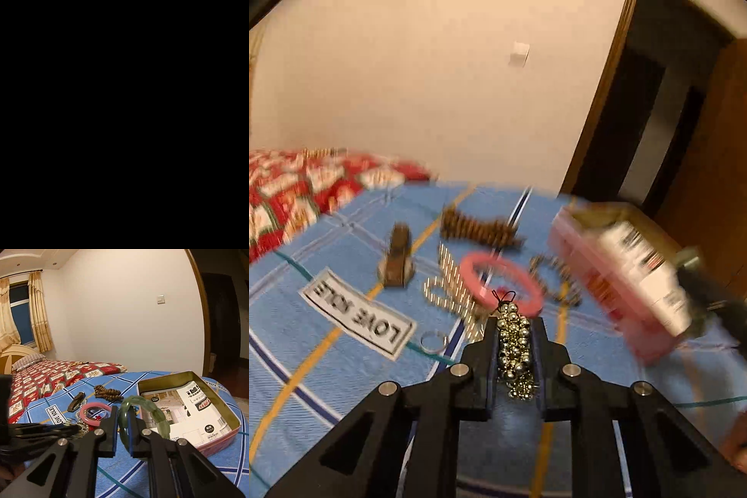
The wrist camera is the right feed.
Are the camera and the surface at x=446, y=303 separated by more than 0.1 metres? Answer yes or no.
Yes
